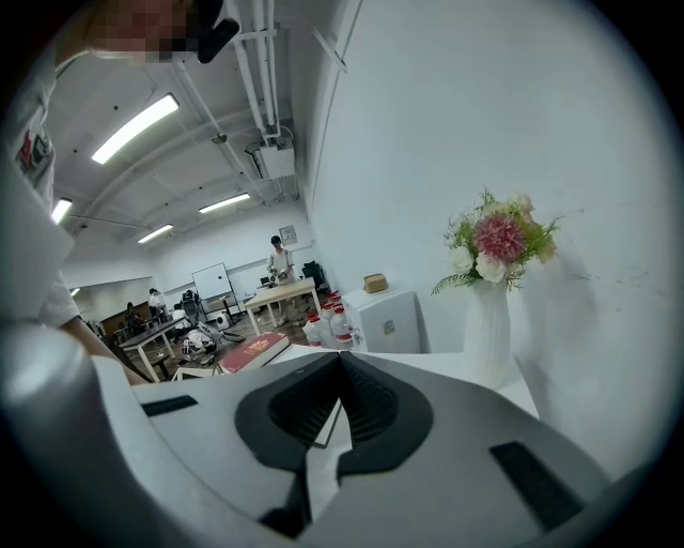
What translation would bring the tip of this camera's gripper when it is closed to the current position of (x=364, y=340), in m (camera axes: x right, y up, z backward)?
(0.121, -0.255, -0.574)

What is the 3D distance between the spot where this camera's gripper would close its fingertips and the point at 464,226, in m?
0.268

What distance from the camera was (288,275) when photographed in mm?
2964

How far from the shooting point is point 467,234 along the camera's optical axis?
0.662 ft

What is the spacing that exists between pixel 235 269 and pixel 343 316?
14.397 ft

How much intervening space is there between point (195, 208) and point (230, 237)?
1.388 meters

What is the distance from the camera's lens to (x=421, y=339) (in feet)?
2.423

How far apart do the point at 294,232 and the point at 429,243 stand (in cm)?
488.6

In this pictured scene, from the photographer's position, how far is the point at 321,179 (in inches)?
74.94

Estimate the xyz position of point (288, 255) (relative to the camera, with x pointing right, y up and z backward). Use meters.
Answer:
(-1.026, 0.328, -3.133)

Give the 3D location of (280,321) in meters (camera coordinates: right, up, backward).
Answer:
(-1.228, -1.043, -3.185)

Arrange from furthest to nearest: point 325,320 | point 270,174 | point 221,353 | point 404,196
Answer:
point 270,174 → point 221,353 → point 325,320 → point 404,196

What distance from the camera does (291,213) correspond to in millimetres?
4898

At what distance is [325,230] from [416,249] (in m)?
2.111

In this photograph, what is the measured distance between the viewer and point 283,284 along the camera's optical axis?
9.759ft

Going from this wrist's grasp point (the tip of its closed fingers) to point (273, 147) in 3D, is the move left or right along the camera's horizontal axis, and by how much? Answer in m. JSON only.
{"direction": "left", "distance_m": 1.027}

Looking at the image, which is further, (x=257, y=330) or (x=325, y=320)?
(x=257, y=330)

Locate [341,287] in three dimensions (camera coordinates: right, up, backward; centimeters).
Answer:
(3.3, -25.7, -262.6)

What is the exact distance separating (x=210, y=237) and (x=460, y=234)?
6.018 meters

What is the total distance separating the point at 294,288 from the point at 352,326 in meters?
1.695

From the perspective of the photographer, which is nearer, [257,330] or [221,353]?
[257,330]

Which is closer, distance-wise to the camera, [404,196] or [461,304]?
[461,304]

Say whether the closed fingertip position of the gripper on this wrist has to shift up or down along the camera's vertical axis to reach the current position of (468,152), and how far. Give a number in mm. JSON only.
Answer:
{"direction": "up", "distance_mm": 357}

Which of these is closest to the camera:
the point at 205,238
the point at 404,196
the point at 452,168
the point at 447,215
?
the point at 452,168

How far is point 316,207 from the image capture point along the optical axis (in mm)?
2798

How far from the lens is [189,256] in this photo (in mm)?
4127

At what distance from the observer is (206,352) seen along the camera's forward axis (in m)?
2.454
